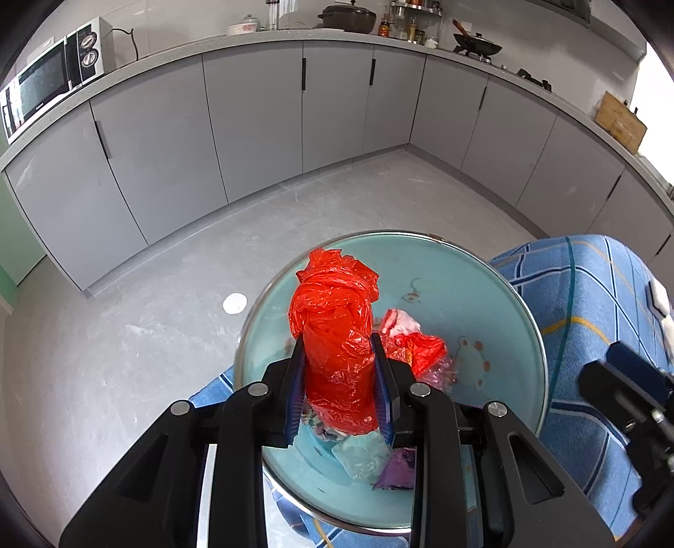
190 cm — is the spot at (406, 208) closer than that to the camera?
yes
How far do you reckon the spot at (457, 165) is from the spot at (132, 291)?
about 183.4 cm
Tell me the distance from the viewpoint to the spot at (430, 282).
about 24.1 cm
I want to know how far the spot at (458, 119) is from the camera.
about 118.2 cm
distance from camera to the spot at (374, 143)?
about 136.6 cm
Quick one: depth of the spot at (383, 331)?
about 24.6 cm
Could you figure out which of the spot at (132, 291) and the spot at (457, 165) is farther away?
the spot at (457, 165)
